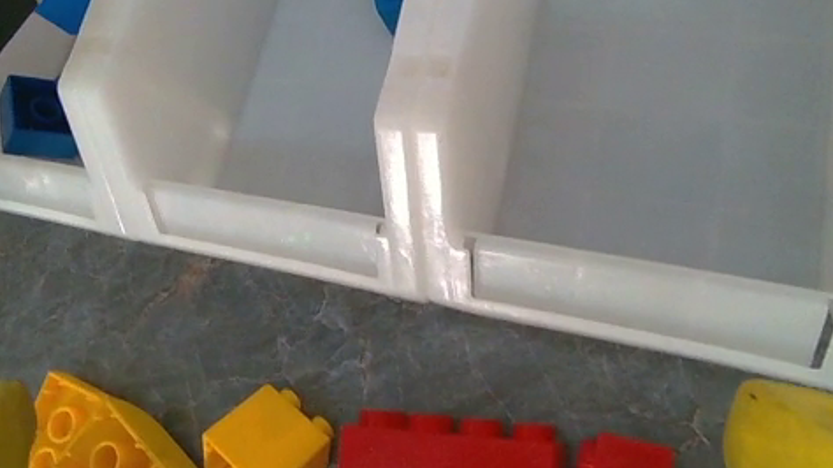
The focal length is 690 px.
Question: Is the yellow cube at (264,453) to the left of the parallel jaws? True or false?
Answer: True

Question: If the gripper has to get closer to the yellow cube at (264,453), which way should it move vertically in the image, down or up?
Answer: Down

